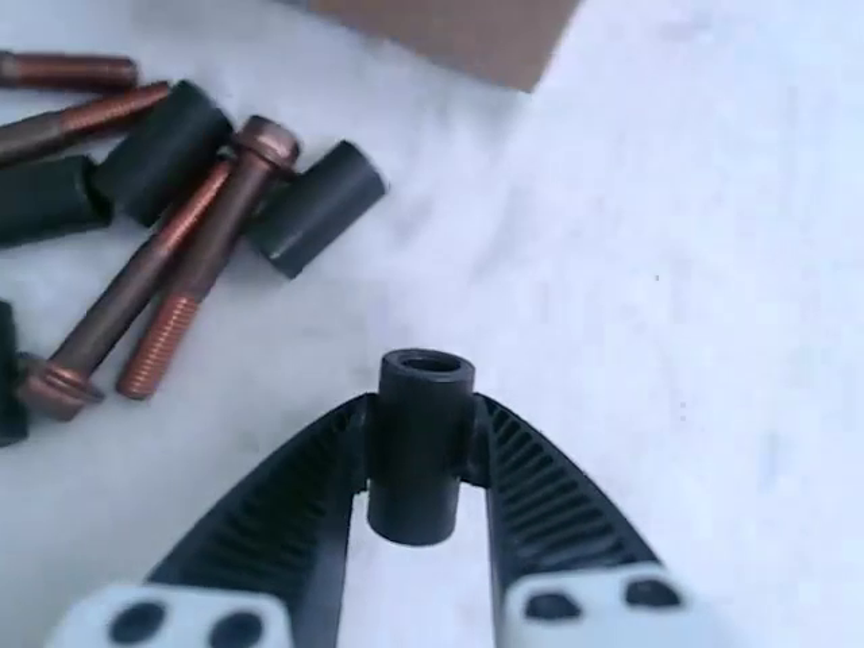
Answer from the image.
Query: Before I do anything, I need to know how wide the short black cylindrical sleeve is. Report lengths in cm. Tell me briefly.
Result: 2.0 cm or so.
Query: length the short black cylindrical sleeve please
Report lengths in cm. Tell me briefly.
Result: Estimated 4.0 cm.
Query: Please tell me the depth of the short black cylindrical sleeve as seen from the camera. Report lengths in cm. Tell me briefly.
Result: About 11.7 cm.
